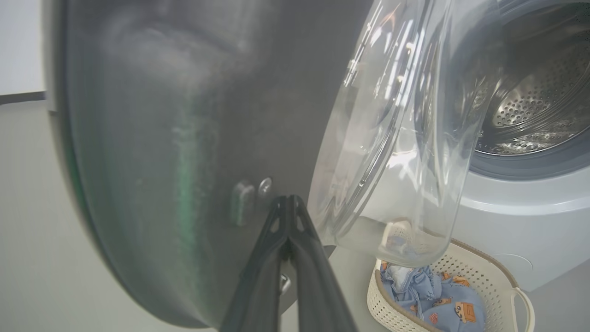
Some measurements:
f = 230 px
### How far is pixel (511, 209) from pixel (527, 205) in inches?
Pixel (511, 209) and pixel (527, 205) sit about 1.0 in from each other.

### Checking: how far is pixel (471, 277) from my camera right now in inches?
From where the picture was taken, pixel (471, 277) is about 19.7 in away.

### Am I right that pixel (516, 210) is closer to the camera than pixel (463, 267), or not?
yes

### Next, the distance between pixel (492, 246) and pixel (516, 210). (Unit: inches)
Pixel (516, 210) lies at a distance from pixel (492, 246) of about 4.5 in.

